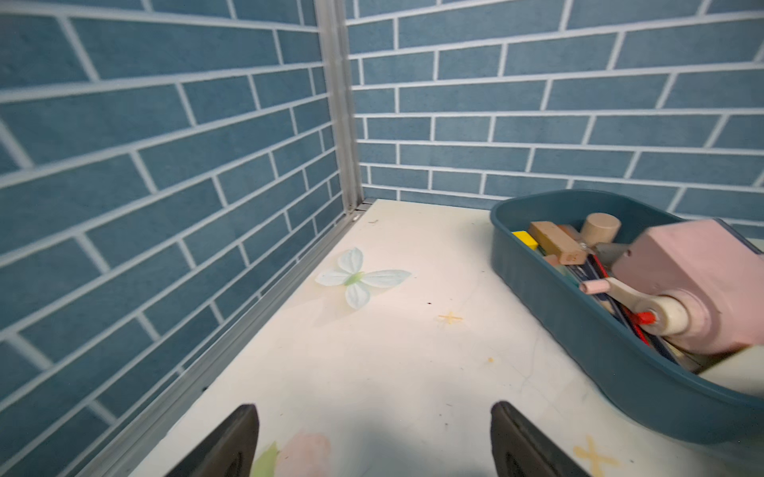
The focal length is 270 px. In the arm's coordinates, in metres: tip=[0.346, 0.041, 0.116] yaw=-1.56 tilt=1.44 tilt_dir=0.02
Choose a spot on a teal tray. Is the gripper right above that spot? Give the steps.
Teal tray: at (669, 400)
Spot straight below the gripper: below the image
Offset right in the image ≈ 0.169 m
Offset up in the image ≈ 0.033 m
Image right, in the arm's axes = (cos(yaw), sin(yaw)) = (cos(-1.56), sin(-1.56)) = (0.011, -1.000)
Image up, in the arm's axes = (-sin(yaw), cos(yaw)) = (1.000, 0.011)
Move = offset right * image right + offset up * image up = 0.169 * (0.011, -1.000) + 0.033 * (1.000, 0.011) = (0.035, -0.169) m
Target = tip + move = (0.346, 0.041) + (0.035, -0.169) = (0.381, -0.128) m
Length of the move = sqrt(0.035^2 + (-0.169)^2) = 0.173 m
Lined up (within 0.02 m)? 0.173 >= 0.02, so no
